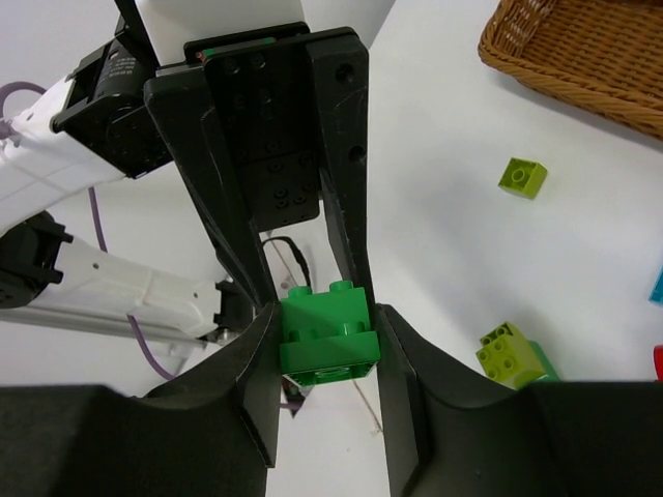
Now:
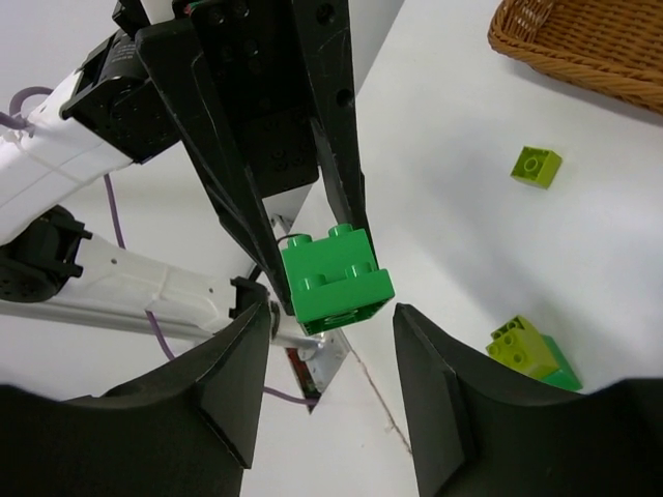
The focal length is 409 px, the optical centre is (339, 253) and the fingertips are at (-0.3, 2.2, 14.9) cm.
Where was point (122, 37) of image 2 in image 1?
[120, 49]
